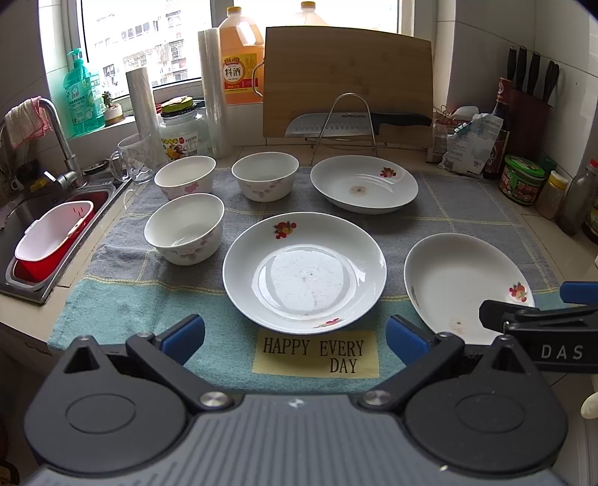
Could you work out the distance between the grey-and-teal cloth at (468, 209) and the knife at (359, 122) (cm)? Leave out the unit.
26.2
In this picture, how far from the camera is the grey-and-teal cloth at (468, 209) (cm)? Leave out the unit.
42.4
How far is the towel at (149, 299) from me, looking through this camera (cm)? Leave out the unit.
29.9
